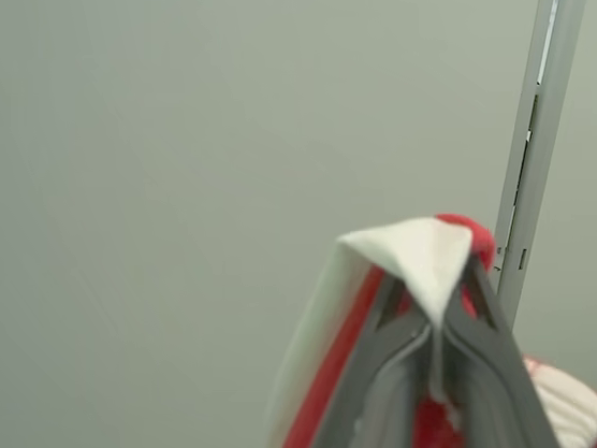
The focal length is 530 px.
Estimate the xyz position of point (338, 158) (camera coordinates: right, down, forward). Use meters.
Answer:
(0.049, -0.079, 0.632)

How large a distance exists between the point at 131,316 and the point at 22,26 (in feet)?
0.958

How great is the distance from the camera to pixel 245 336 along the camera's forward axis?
2.143ft

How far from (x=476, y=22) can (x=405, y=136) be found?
17.8cm

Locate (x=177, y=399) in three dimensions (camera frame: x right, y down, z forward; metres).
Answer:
(-0.134, 0.201, 0.645)

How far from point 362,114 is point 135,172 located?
10.03 inches

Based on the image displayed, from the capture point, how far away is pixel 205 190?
59.2 cm

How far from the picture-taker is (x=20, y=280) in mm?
560

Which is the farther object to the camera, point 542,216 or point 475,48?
point 542,216

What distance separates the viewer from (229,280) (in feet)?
2.061

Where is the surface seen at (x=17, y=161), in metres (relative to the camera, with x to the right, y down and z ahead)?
(-0.246, -0.056, 0.530)

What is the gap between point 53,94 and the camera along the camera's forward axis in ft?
1.718

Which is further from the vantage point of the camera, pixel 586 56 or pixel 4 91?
pixel 586 56

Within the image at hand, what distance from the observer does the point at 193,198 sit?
1.938 ft

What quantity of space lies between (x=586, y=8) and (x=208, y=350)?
69.2cm

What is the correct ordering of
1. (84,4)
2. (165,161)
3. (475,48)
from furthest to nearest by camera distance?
(475,48)
(165,161)
(84,4)

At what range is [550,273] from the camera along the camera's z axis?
0.803 m

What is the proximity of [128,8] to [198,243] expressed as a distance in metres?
0.240

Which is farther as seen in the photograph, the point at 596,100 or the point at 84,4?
the point at 596,100

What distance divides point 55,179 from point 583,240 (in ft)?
2.452

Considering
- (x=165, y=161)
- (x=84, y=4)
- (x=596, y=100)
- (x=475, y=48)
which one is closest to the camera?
(x=84, y=4)

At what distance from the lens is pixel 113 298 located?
1.945 feet

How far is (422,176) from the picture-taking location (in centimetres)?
68.0
